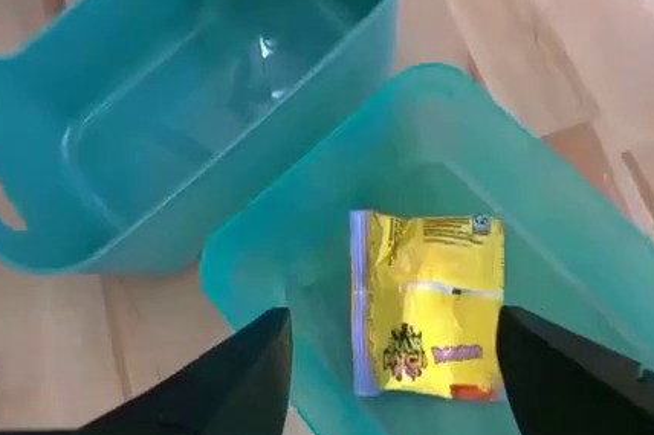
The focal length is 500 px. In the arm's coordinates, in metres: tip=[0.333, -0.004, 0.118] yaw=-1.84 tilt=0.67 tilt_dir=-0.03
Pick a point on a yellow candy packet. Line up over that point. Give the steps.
Yellow candy packet: at (425, 304)
Spot straight below the gripper: (425, 356)
Offset right in the image ≈ 0.001 m
Offset up in the image ≈ 0.021 m
Image right, in the arm's axes = (cos(yaw), sin(yaw)) = (cos(-1.84), sin(-1.84)) = (-0.266, -0.964)
Image up, in the arm's axes = (-sin(yaw), cos(yaw)) = (0.964, -0.266)
Move = offset right * image right + offset up * image up = 0.001 * (-0.266, -0.964) + 0.021 * (0.964, -0.266) = (0.020, -0.007) m
Target = tip + move = (0.333, -0.004) + (0.020, -0.007) = (0.353, -0.011) m
Distance to move = sqrt(0.020^2 + (-0.007)^2) = 0.021 m
Lined up before the move (within 0.02 m)? 0.021 >= 0.02, so no
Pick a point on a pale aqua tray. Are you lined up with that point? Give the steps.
Pale aqua tray: at (590, 275)
Spot straight below the gripper: (425, 356)
Offset right in the image ≈ 0.071 m
Offset up in the image ≈ 0.033 m
Image right, in the arm's axes = (cos(yaw), sin(yaw)) = (cos(-1.84), sin(-1.84)) = (-0.266, -0.964)
Image up, in the arm's axes = (-sin(yaw), cos(yaw)) = (0.964, -0.266)
Move = offset right * image right + offset up * image up = 0.071 * (-0.266, -0.964) + 0.033 * (0.964, -0.266) = (0.013, -0.077) m
Target = tip + move = (0.333, -0.004) + (0.013, -0.077) = (0.346, -0.081) m
Distance to move = sqrt(0.013^2 + (-0.077)^2) = 0.078 m
Lined up (within 0.02 m)? 0.078 >= 0.02, so no
